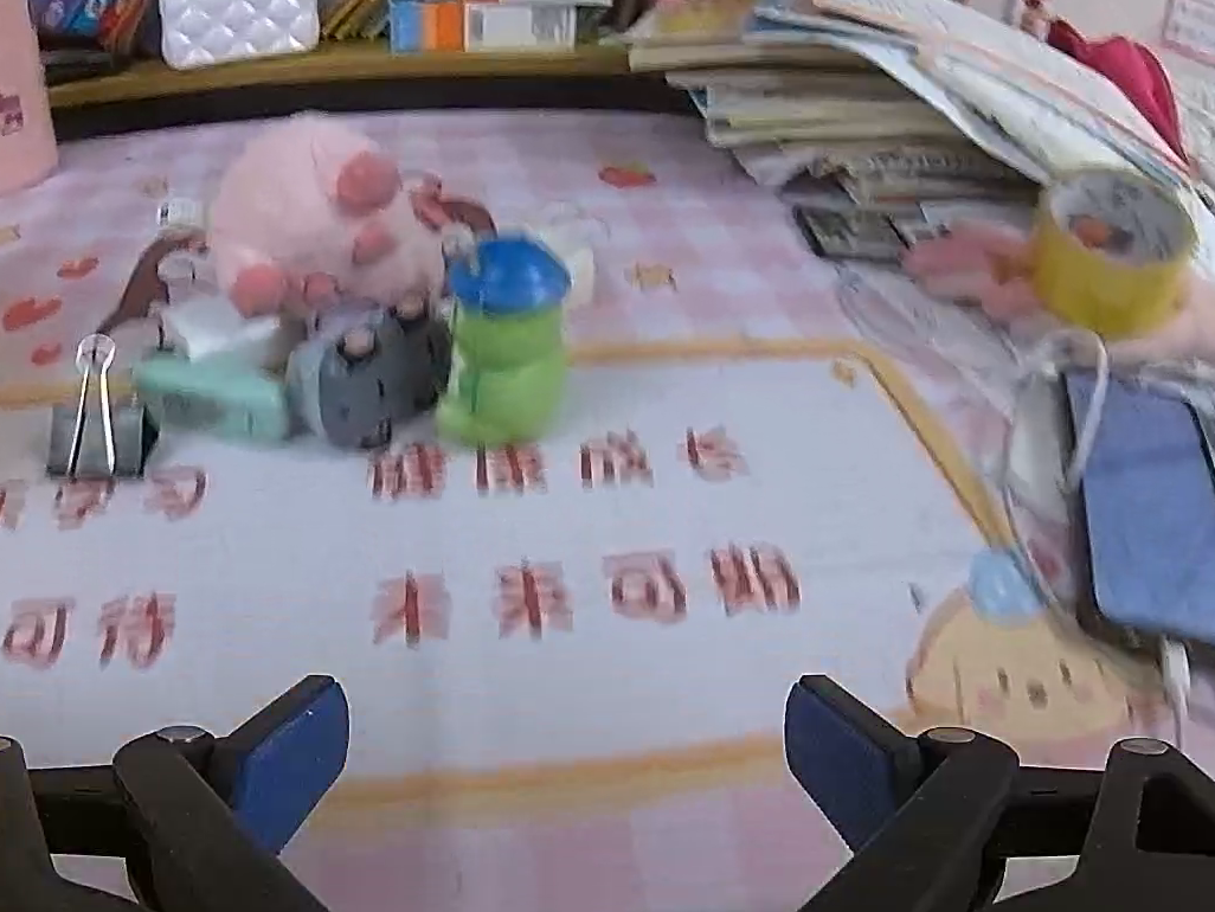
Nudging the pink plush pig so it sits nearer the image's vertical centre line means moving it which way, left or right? right
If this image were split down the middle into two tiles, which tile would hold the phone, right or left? right
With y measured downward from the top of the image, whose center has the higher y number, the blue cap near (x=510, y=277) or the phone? the phone
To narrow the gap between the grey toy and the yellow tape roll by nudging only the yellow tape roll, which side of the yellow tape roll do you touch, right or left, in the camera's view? right
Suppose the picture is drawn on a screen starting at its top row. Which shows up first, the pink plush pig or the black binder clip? the pink plush pig
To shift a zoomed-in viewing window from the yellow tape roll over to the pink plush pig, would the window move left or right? left
